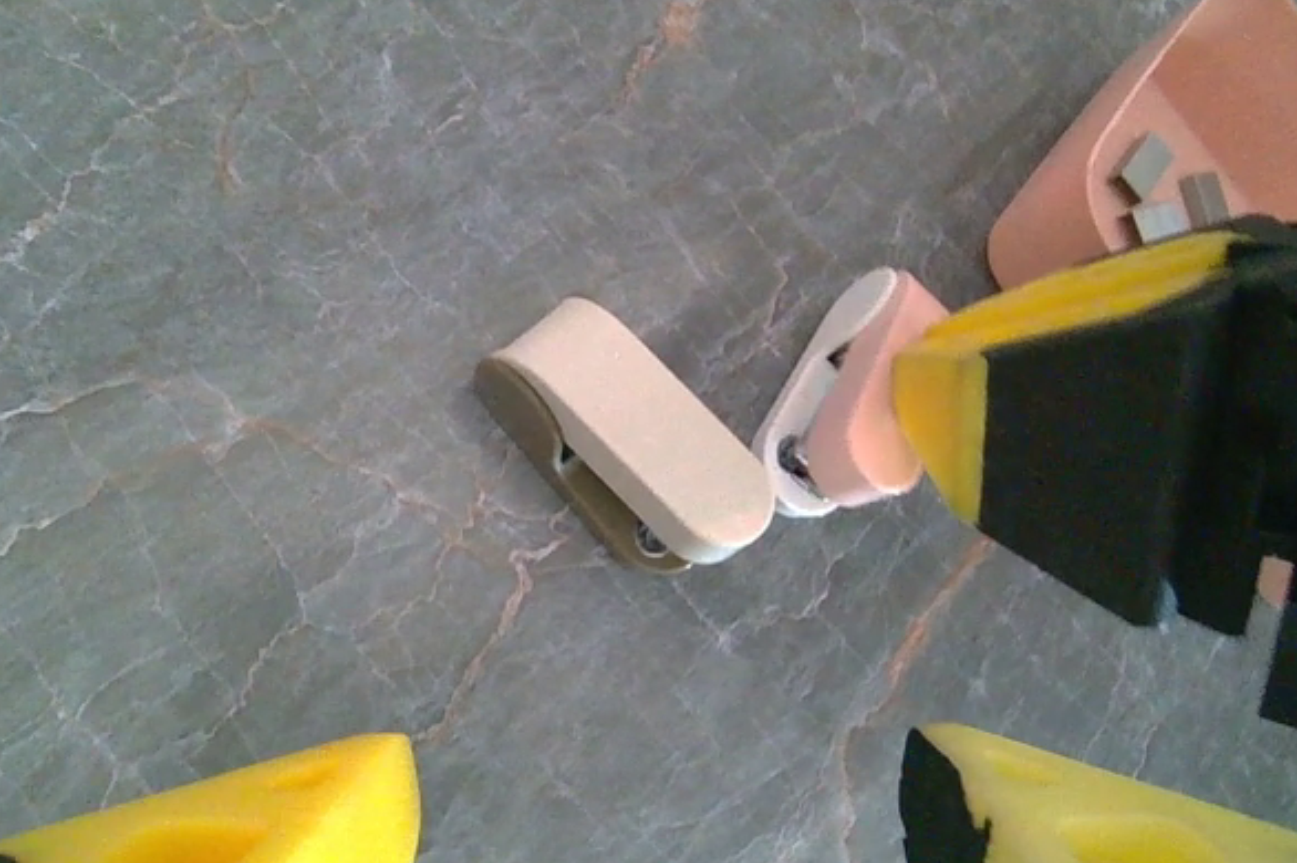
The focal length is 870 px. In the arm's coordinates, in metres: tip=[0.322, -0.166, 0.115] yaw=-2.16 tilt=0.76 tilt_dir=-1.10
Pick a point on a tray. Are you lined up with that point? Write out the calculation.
Tray: pixel (1253, 85)
Where the gripper would land if lowered straight down: (464, 702)
Error right in the image ≈ 0.250 m
Error up in the image ≈ 0.189 m
Image right, in the arm's axes = (cos(yaw), sin(yaw)) = (cos(-2.16), sin(-2.16)) = (-0.556, -0.831)
Image up, in the arm's axes = (-sin(yaw), cos(yaw)) = (0.831, -0.556)
Move = error right * image right + error up * image up = 0.250 * (-0.556, -0.831) + 0.189 * (0.831, -0.556) = (0.018, -0.313) m
Target = tip + move = (0.322, -0.166) + (0.018, -0.313) = (0.340, -0.479) m
Distance to move = sqrt(0.018^2 + (-0.313)^2) = 0.314 m
Lined up (within 0.02 m)? 0.314 >= 0.02, so no
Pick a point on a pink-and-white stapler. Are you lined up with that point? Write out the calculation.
Pink-and-white stapler: pixel (846, 394)
Where the gripper would land if lowered straight down: (464, 702)
Error right in the image ≈ 0.078 m
Error up in the image ≈ 0.067 m
Image right, in the arm's axes = (cos(yaw), sin(yaw)) = (cos(-2.16), sin(-2.16)) = (-0.556, -0.831)
Image up, in the arm's axes = (-sin(yaw), cos(yaw)) = (0.831, -0.556)
Move = error right * image right + error up * image up = 0.078 * (-0.556, -0.831) + 0.067 * (0.831, -0.556) = (0.012, -0.102) m
Target = tip + move = (0.322, -0.166) + (0.012, -0.102) = (0.334, -0.268) m
Distance to move = sqrt(0.012^2 + (-0.102)^2) = 0.103 m
Lined up (within 0.02 m)? 0.103 >= 0.02, so no
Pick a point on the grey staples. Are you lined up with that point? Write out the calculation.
Grey staples: pixel (1147, 167)
Where the gripper would land if lowered straight down: (464, 702)
Error right in the image ≈ 0.219 m
Error up in the image ≈ 0.162 m
Image right, in the arm's axes = (cos(yaw), sin(yaw)) = (cos(-2.16), sin(-2.16)) = (-0.556, -0.831)
Image up, in the arm's axes = (-sin(yaw), cos(yaw)) = (0.831, -0.556)
Move = error right * image right + error up * image up = 0.219 * (-0.556, -0.831) + 0.162 * (0.831, -0.556) = (0.013, -0.272) m
Target = tip + move = (0.322, -0.166) + (0.013, -0.272) = (0.335, -0.438) m
Distance to move = sqrt(0.013^2 + (-0.272)^2) = 0.272 m
Lined up (within 0.02 m)? 0.272 >= 0.02, so no
